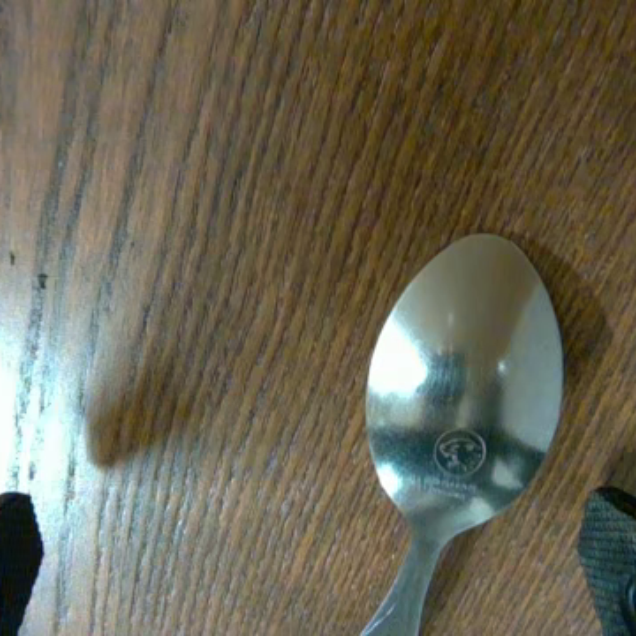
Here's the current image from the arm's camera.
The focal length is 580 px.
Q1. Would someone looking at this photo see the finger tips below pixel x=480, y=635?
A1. No.

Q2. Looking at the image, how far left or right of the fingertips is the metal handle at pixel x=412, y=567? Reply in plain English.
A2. The TCP must translate sideways to align with the metal handle at pixel x=412, y=567, by 1.6cm right.

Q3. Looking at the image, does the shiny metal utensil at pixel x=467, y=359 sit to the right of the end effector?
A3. yes

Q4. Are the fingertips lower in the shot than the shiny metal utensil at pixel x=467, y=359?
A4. Yes.

